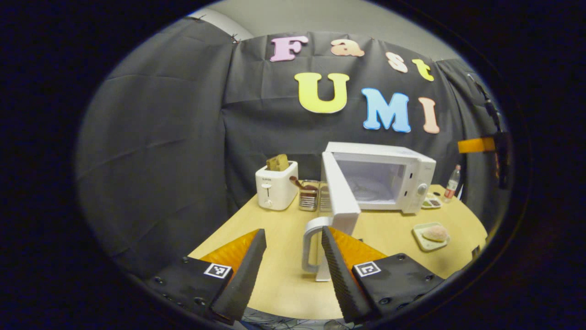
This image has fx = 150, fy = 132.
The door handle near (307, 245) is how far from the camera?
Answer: Approximately 207 mm
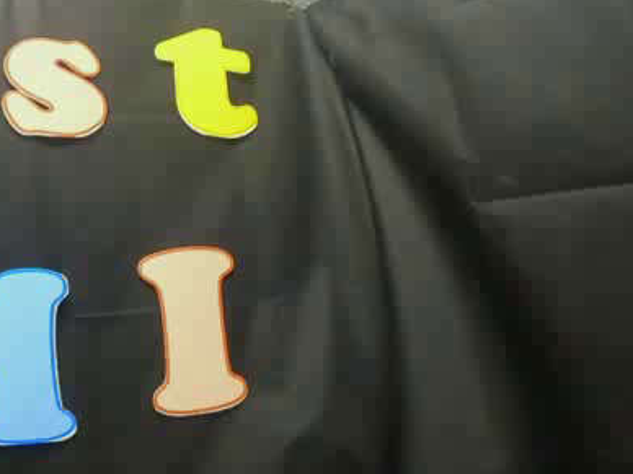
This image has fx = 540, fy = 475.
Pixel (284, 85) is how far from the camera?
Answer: Approximately 1021 mm
